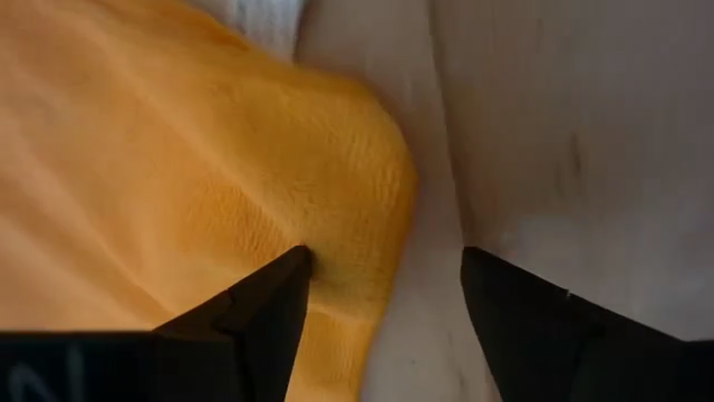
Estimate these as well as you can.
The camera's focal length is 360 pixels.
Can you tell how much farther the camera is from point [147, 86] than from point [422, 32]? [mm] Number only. 24
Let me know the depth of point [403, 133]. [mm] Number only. 96
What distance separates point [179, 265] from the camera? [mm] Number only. 134
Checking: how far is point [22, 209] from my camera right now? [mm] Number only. 147
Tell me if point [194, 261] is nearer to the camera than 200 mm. Yes
